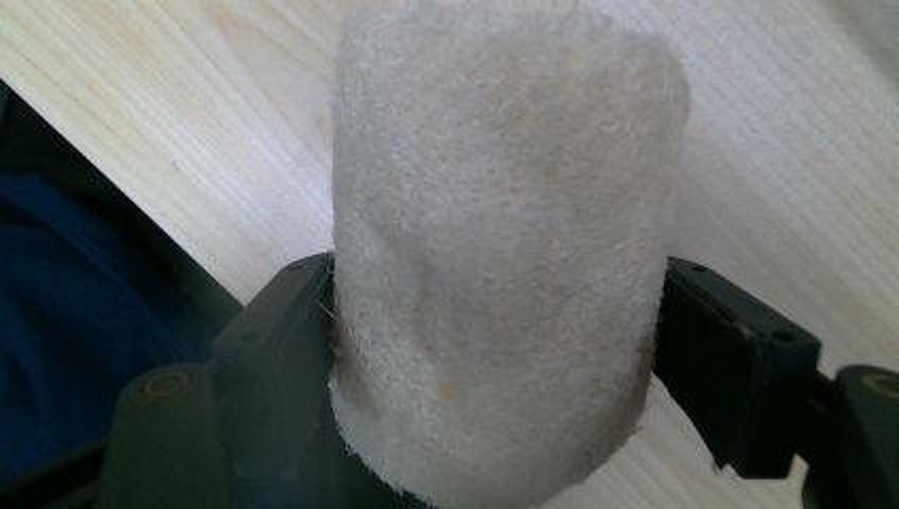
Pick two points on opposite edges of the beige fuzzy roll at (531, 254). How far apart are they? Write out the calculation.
Real size ~ 5.5 cm
Endpoints: (336, 253), (667, 255)
Size in the image = sqrt((667 - 336)**2 + (255 - 253)**2) = 331 px
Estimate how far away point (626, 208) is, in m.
0.068
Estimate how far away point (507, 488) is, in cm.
7.9
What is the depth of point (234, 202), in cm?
14.8
